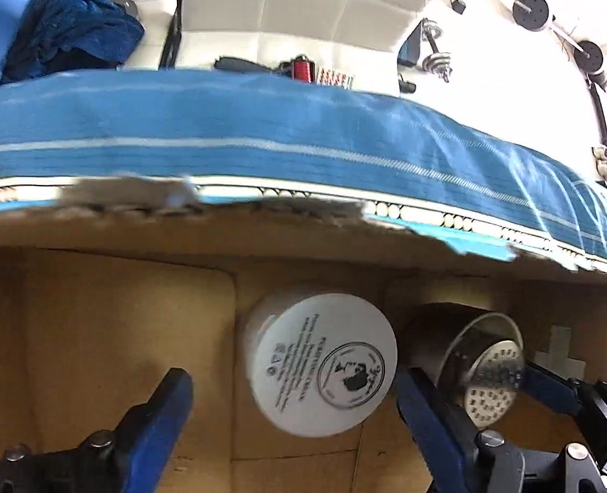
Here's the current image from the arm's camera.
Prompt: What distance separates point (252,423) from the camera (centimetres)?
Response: 15.4 centimetres

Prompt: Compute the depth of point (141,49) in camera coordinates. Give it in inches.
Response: 16.7 inches

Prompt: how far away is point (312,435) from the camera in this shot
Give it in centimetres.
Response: 12.7 centimetres

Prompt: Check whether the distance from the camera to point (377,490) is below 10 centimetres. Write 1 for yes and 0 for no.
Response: 0

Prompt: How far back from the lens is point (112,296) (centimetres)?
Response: 13.5 centimetres

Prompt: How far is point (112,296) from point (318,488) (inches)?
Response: 6.5 inches

